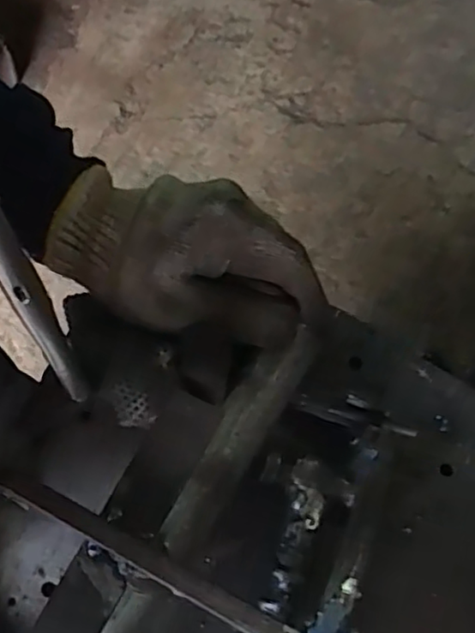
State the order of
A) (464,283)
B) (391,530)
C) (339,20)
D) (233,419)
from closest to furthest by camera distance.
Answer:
(233,419)
(391,530)
(464,283)
(339,20)

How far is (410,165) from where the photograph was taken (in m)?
1.484

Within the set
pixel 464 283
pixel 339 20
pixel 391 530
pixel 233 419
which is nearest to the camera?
pixel 233 419

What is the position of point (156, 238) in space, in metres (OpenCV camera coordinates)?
(-0.040, -0.037, 0.311)

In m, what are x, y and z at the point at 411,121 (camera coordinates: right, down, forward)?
(0.381, -0.426, 1.509)

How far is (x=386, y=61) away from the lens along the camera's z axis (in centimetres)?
156.4

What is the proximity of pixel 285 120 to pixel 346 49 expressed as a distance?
0.794 feet

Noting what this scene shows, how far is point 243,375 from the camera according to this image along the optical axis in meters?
0.326

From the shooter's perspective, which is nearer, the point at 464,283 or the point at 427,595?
the point at 427,595

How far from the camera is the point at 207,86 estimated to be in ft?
5.023

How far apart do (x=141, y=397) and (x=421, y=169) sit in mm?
1292

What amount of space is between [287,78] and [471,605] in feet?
4.529

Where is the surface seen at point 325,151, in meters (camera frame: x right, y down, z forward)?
(0.191, -0.363, 1.492)

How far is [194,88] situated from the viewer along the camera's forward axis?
1.547 metres

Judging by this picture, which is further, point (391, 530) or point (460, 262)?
point (460, 262)

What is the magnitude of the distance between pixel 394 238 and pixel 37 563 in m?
1.193

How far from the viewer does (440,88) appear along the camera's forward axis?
1639 millimetres

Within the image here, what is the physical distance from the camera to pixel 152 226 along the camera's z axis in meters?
0.313

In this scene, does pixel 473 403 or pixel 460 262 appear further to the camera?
pixel 460 262

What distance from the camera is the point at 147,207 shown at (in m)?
0.318

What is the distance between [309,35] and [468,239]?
62.4 centimetres

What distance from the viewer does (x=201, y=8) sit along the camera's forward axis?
1.612 metres

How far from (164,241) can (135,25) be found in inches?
56.36
